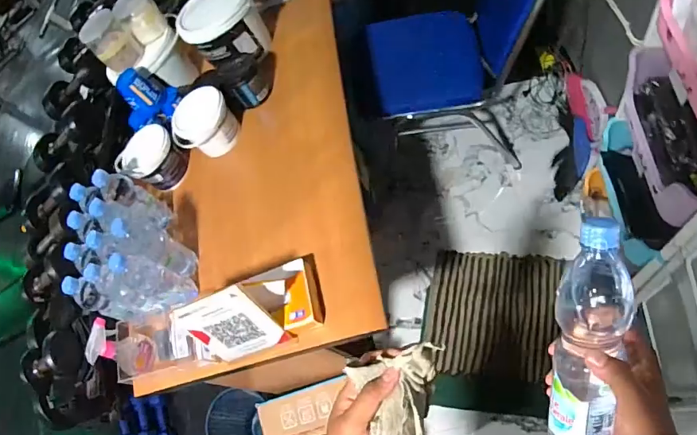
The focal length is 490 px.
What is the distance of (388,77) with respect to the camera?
145.9 centimetres

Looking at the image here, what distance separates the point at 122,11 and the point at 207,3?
8.38 inches

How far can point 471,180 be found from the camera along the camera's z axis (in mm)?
1698

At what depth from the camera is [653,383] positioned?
1.119 feet

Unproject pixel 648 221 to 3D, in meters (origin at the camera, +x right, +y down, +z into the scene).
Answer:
(0.661, -0.016, 0.947)

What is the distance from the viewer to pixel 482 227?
62.66 inches

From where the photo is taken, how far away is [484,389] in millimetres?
1394

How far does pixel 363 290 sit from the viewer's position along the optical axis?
894 mm

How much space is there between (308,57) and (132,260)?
2.043 feet

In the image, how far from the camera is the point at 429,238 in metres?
1.655

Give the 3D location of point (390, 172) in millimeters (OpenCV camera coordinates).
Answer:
(152, -171, 1847)

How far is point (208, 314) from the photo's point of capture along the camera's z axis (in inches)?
30.57

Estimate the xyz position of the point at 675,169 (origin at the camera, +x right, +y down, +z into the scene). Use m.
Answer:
(0.611, -0.122, 0.788)

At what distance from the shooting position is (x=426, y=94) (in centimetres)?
140.7
